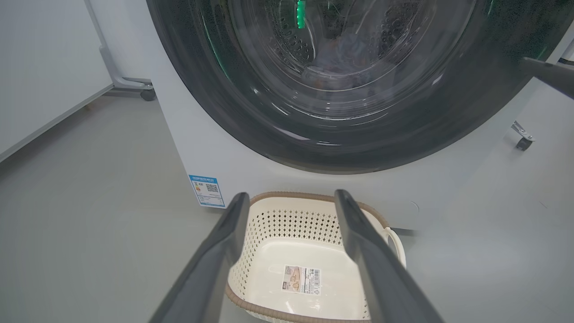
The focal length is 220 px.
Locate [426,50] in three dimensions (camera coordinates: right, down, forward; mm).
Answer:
(181, -158, 279)

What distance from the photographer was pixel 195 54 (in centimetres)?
27.8

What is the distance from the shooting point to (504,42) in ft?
0.737

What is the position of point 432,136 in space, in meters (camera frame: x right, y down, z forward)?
(0.199, -0.049, 0.298)

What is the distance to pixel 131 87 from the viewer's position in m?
0.876

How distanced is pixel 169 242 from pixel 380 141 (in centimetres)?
43.9

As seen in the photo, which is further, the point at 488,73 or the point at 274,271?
the point at 274,271

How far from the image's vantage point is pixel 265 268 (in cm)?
42.7

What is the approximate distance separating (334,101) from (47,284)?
1.847 feet

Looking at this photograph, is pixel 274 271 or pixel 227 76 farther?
pixel 274 271

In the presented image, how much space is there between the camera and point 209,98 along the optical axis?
315mm

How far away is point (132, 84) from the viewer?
0.877m

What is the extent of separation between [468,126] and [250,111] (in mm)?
296

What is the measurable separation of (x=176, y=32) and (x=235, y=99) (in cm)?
10.5

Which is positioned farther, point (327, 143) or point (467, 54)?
point (327, 143)

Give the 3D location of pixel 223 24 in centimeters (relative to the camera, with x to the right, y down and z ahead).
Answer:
(-8.3, -18.7, 27.4)

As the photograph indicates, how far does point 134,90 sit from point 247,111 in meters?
0.823

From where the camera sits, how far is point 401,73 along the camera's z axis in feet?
0.995

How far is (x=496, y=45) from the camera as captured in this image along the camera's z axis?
0.751 ft

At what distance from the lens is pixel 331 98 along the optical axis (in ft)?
1.112

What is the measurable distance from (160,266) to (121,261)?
71 millimetres
